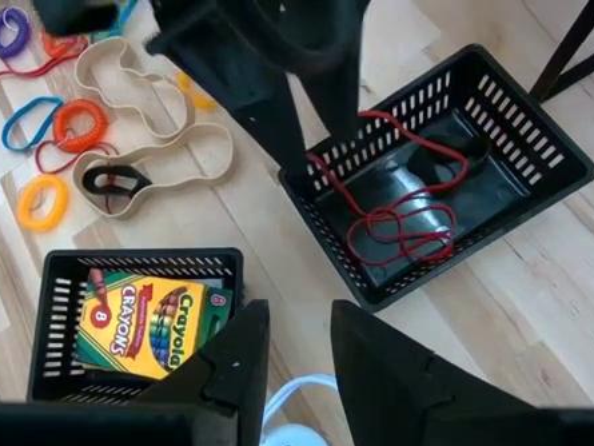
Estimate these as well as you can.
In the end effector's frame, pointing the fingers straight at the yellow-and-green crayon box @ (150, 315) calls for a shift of 9.1 cm to the left and 10.4 cm down.
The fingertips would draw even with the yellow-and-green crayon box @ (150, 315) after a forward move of 18.0 cm.
